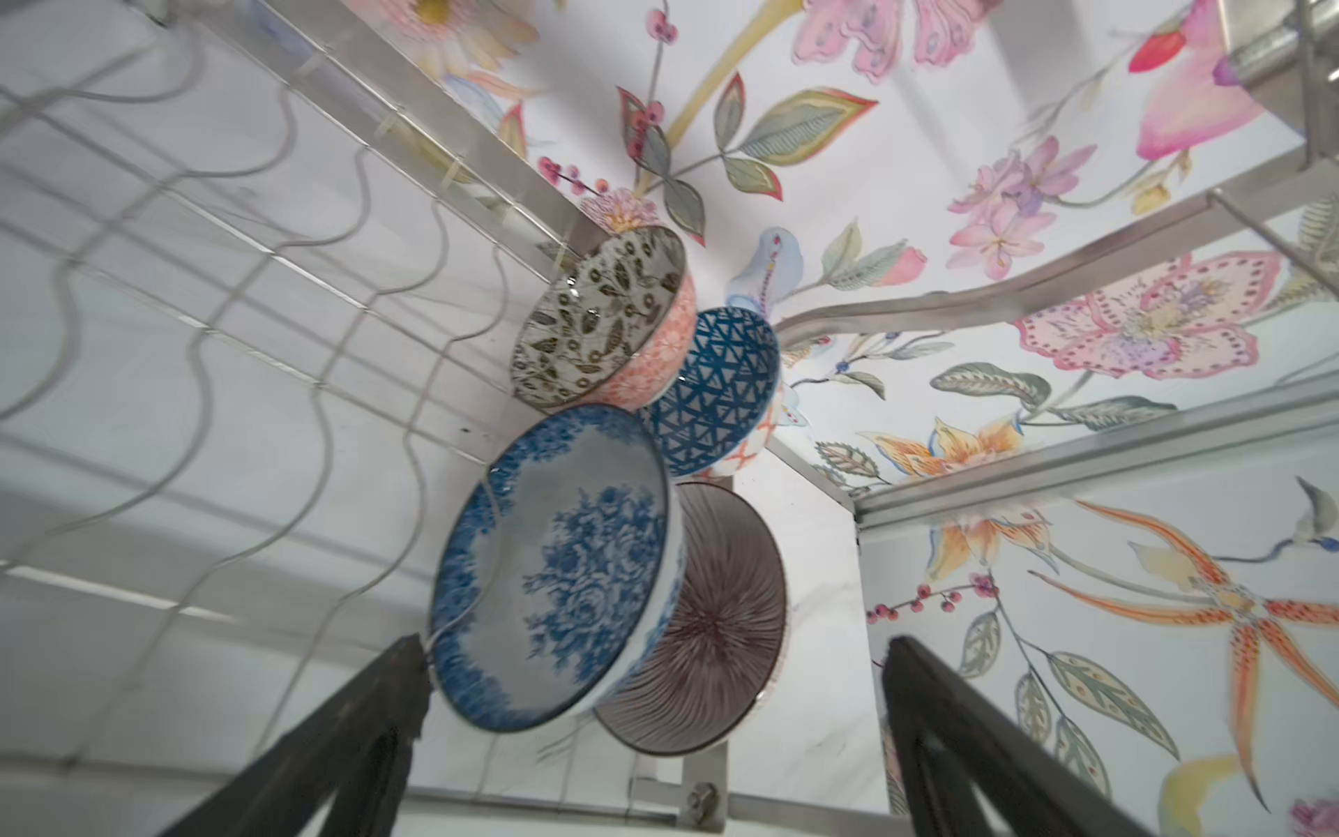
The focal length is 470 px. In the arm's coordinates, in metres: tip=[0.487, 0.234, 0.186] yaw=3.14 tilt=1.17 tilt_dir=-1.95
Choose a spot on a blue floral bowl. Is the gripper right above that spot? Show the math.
Blue floral bowl: pixel (555, 591)
Spot straight below the gripper: (422, 687)
Offset right in the image ≈ 0.050 m
Offset up in the image ≈ 0.037 m
Image right, in the arm's axes = (cos(yaw), sin(yaw)) = (cos(3.14), sin(3.14)) = (-1.000, 0.002)
Image up, in the arm's axes = (-sin(yaw), cos(yaw)) = (-0.002, -1.000)
Move = offset right · image right + offset up · image up = 0.050 · (-1.000, 0.002) + 0.037 · (-0.002, -1.000) = (-0.050, -0.037) m
New position = tip + move = (0.487, 0.234) + (-0.050, -0.037) = (0.437, 0.197) m
Distance to move = √((-0.050)² + (-0.037)²) = 0.062 m
Lined up (within 0.02 m)? 0.062 ≥ 0.02, so no
